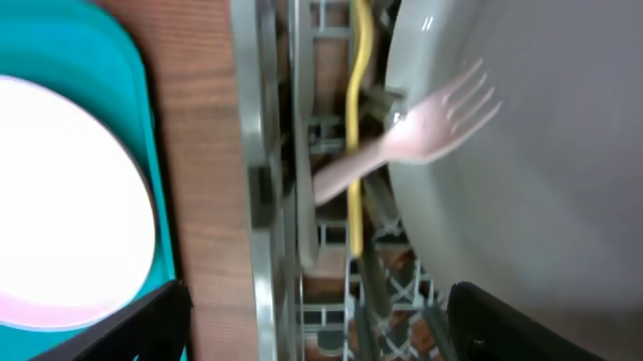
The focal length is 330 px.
quick check: the plate at pixel (x=78, y=229) left or right of the tool tip left
Quick check: fingertips to the plate at pixel (x=78, y=229), along the approach axis, how far? Answer in inches. No need to be exact. 5
